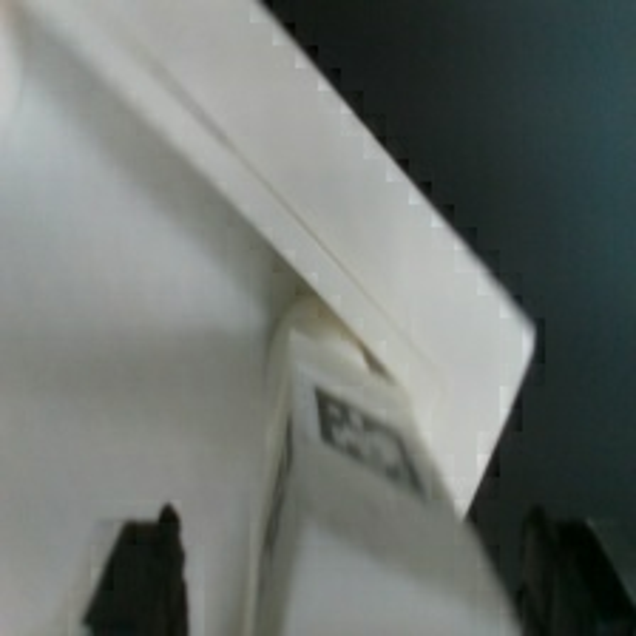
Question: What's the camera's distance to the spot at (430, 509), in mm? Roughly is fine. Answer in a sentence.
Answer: Along the camera's viewing axis, the spot at (430, 509) is 79 mm out.

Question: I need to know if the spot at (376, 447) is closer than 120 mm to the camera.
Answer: Yes.

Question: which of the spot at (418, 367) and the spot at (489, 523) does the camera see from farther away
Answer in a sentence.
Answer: Between the spot at (418, 367) and the spot at (489, 523), the object deeper in the scene is the spot at (489, 523).

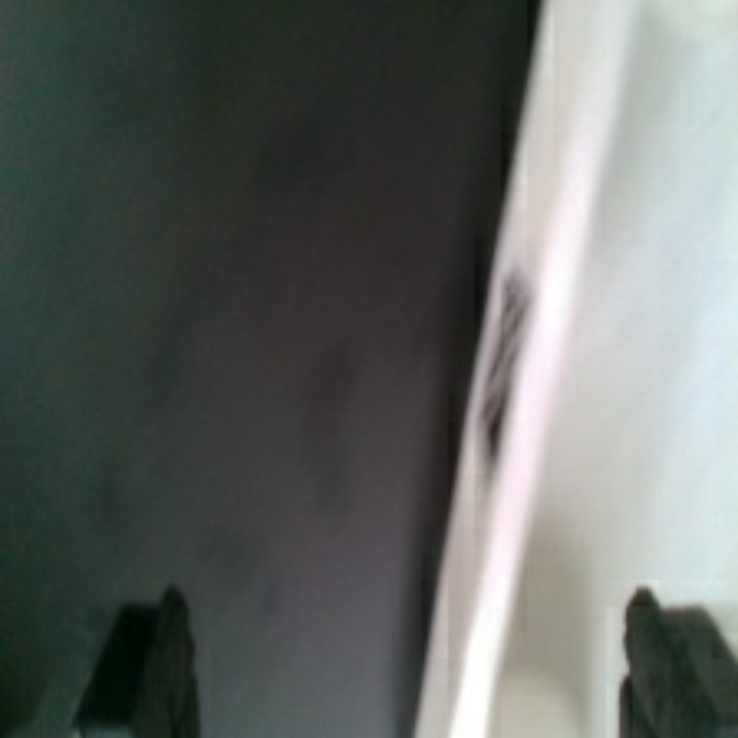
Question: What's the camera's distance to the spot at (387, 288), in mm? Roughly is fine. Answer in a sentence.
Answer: Along the camera's viewing axis, the spot at (387, 288) is 114 mm out.

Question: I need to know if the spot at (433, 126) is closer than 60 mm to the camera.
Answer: No.

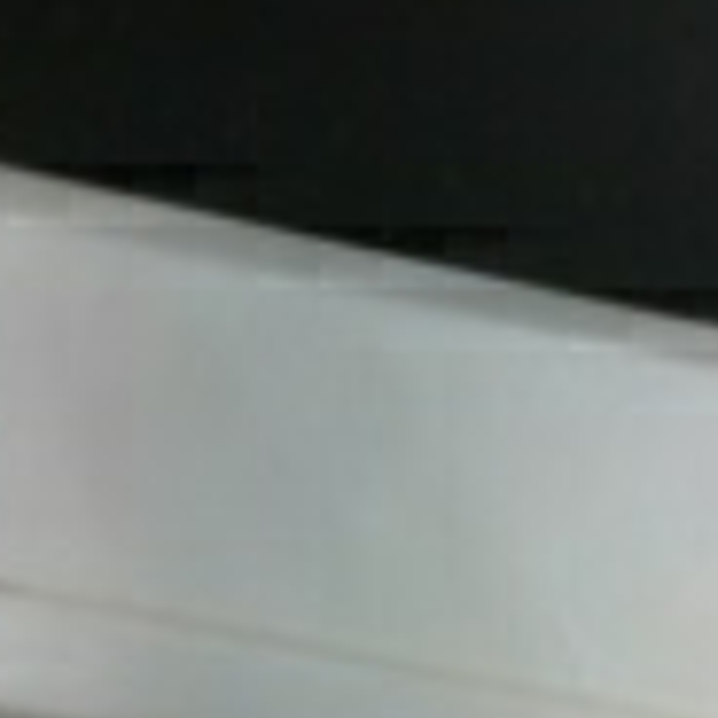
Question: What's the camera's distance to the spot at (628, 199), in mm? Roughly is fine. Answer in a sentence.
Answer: Along the camera's viewing axis, the spot at (628, 199) is 146 mm out.

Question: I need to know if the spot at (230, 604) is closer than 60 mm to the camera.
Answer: No.

